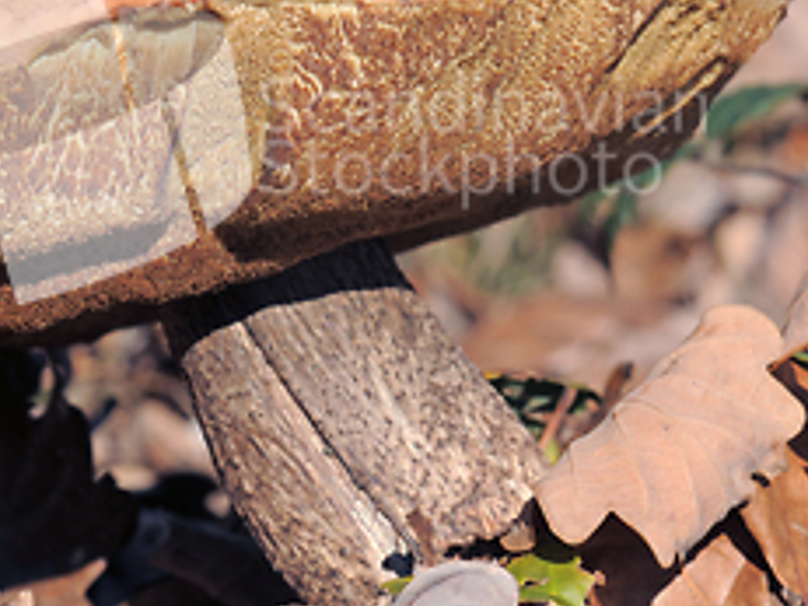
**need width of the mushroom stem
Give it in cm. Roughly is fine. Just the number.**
4

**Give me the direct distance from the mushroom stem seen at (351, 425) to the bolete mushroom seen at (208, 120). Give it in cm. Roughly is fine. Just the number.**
7

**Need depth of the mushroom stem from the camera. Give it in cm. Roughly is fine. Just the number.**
25

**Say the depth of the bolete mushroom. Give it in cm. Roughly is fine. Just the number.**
21

